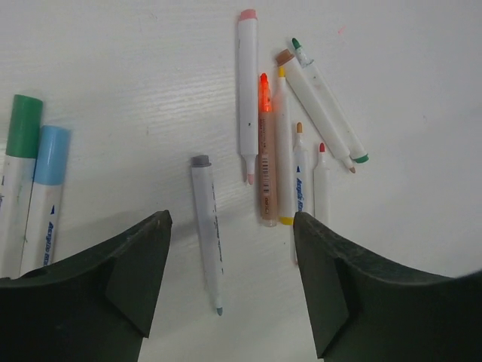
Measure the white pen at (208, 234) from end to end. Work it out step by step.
True span ≈ 11.3 cm
Edge pixels: (200, 156), (217, 314)
Span in the image = √((217 - 200)² + (314 - 156)²) = 159 px
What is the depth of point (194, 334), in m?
0.205
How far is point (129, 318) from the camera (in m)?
0.095
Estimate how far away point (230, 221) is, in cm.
20.6
